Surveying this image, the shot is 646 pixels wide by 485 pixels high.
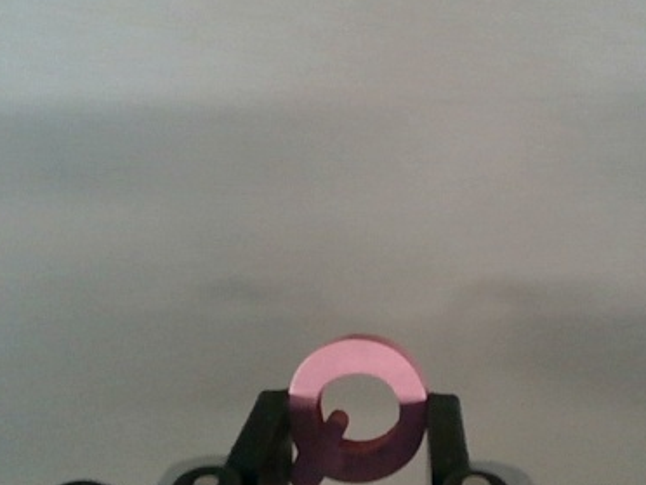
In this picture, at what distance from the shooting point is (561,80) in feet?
0.683

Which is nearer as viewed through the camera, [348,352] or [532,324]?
[348,352]

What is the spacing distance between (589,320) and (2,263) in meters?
0.216

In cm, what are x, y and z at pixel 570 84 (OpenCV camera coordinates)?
(8.0, -5.1, 20.8)

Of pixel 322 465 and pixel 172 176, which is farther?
pixel 172 176

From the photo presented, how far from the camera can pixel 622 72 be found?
0.204 meters

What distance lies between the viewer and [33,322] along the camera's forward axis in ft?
0.888

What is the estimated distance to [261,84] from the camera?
0.752 ft

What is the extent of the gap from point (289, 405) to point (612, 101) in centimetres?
13.9

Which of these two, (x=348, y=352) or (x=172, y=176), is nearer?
(x=348, y=352)

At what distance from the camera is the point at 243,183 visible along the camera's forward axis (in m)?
0.239

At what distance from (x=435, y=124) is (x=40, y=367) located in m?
0.178

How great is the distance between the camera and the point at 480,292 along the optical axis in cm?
23.2

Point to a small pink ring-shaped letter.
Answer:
(358, 412)

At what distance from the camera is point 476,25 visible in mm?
210

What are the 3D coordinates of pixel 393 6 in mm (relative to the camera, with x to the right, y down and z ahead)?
(23, -77, 214)

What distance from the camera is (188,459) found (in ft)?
0.891

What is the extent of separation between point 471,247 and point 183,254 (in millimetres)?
103
